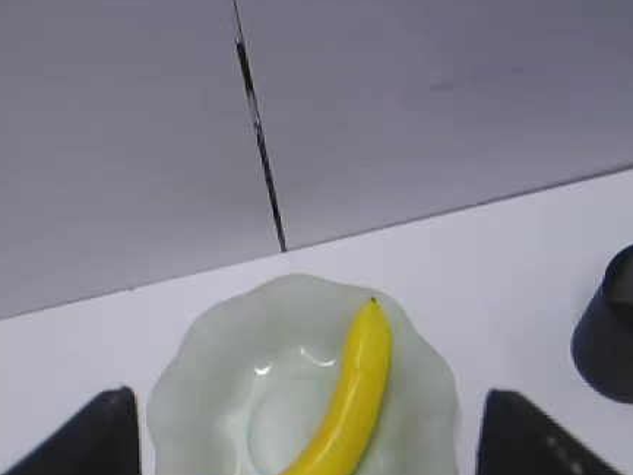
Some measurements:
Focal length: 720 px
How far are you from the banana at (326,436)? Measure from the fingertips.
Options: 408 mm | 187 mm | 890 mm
408 mm
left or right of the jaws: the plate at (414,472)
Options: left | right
right
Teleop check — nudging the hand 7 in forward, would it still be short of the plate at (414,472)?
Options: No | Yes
Yes
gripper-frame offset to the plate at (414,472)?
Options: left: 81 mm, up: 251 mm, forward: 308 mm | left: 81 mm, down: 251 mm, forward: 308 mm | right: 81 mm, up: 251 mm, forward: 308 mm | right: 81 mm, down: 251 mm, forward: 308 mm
right: 81 mm, down: 251 mm, forward: 308 mm
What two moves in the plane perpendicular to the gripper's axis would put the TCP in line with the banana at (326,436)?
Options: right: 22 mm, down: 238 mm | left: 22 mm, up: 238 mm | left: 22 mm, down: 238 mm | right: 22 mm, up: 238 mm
right: 22 mm, down: 238 mm
